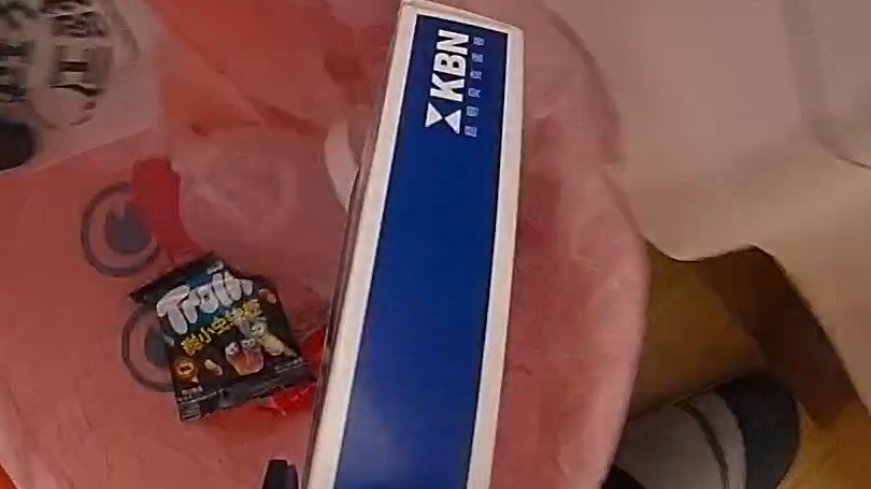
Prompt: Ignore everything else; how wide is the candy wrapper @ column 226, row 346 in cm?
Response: 6.8 cm

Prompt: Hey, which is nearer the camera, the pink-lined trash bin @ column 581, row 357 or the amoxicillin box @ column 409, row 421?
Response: the amoxicillin box

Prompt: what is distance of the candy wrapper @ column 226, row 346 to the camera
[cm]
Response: 36.3 cm

